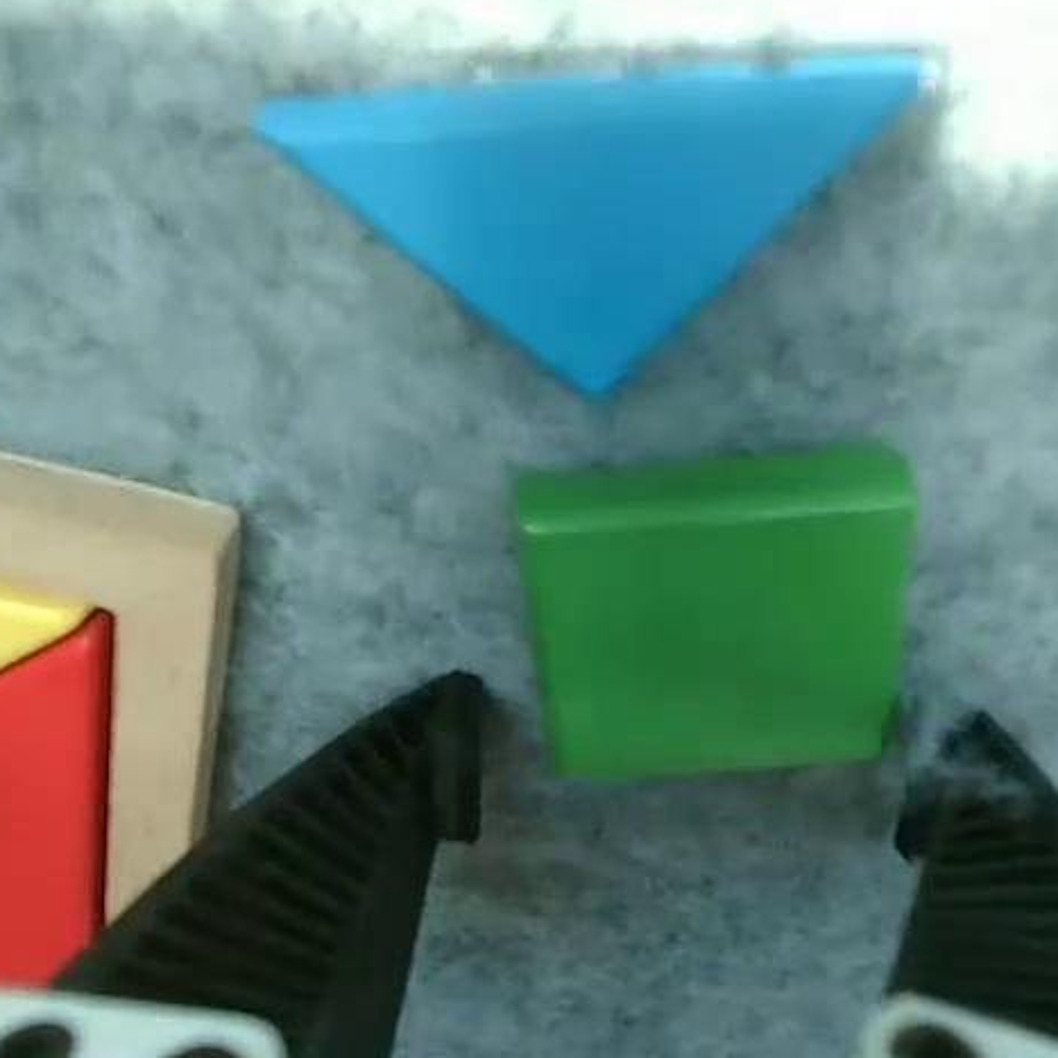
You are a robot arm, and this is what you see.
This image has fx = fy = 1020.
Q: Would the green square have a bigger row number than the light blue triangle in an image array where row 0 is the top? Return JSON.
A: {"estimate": "yes"}
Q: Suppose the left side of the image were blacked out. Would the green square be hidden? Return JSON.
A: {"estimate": "no"}
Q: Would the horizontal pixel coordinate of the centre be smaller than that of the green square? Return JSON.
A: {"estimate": "yes"}
